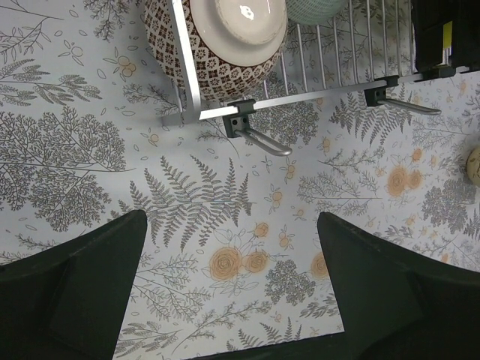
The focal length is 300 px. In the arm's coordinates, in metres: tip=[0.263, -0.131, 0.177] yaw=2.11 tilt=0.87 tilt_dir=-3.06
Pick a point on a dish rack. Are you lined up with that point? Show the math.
Dish rack: pixel (235, 112)
Going straight down, the gripper lands at: (159, 183)
Error right in the image ≈ 0.046 m
Error up in the image ≈ 0.062 m
Image right, in the arm's axes = (cos(yaw), sin(yaw)) = (cos(2.11), sin(2.11)) = (-0.513, 0.858)
Image up, in the arm's axes = (-sin(yaw), cos(yaw)) = (-0.858, -0.513)
Move = error right × image right + error up × image up = 0.046 × (-0.513, 0.858) + 0.062 × (-0.858, -0.513) = (-0.077, 0.008) m
Goal = tip + move = (0.263, -0.131) + (-0.077, 0.008) = (0.186, -0.123) m
Distance to move = √((-0.077)² + 0.008²) = 0.077 m
Lined up (within 0.02 m)? 0.077 ≥ 0.02, so no
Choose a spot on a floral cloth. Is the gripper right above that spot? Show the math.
Floral cloth: pixel (232, 277)
Going straight down, the gripper lands at: (159, 183)
Error right in the image ≈ 0.081 m
Error up in the image ≈ -0.115 m
Image right, in the arm's axes = (cos(yaw), sin(yaw)) = (cos(2.11), sin(2.11)) = (-0.513, 0.858)
Image up, in the arm's axes = (-sin(yaw), cos(yaw)) = (-0.858, -0.513)
Move = error right × image right + error up × image up = 0.081 × (-0.513, 0.858) + (-0.115) × (-0.858, -0.513) = (0.057, 0.128) m
Goal = tip + move = (0.263, -0.131) + (0.057, 0.128) = (0.320, -0.003) m
Distance to move = √(0.057² + 0.128²) = 0.140 m
Lined up (within 0.02 m)? 0.140 ≥ 0.02, so no
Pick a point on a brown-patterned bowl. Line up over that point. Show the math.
Brown-patterned bowl: pixel (237, 35)
Going straight down, the gripper lands at: (159, 183)
Error right in the image ≈ 0.026 m
Error up in the image ≈ 0.107 m
Image right, in the arm's axes = (cos(yaw), sin(yaw)) = (cos(2.11), sin(2.11)) = (-0.513, 0.858)
Image up, in the arm's axes = (-sin(yaw), cos(yaw)) = (-0.858, -0.513)
Move = error right × image right + error up × image up = 0.026 × (-0.513, 0.858) + 0.107 × (-0.858, -0.513) = (-0.105, -0.033) m
Goal = tip + move = (0.263, -0.131) + (-0.105, -0.033) = (0.158, -0.164) m
Distance to move = √((-0.105)² + (-0.033)²) = 0.110 m
Lined up to begin with (within 0.02 m)? 0.110 ≥ 0.02, so no
